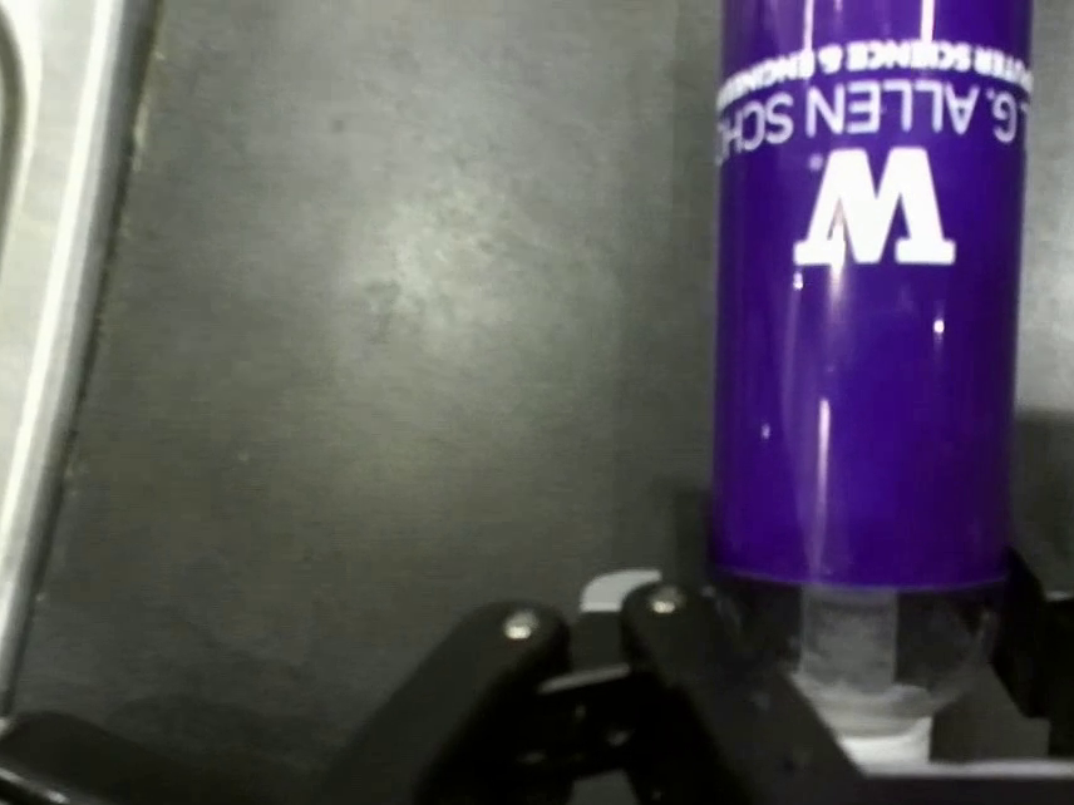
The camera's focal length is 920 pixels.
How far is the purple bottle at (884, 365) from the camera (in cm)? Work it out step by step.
True size ≈ 4.2 cm
Edges: (718, 364), (1014, 367)
Size in pixels = √((1014 - 718)² + (367 - 364)²) = 296 px
Depth = focal length · true size / size in pixels = 920 · 4.2 / 296 = 13.1 cm
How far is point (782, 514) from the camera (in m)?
0.129
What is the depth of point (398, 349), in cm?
18.5
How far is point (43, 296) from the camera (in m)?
0.191
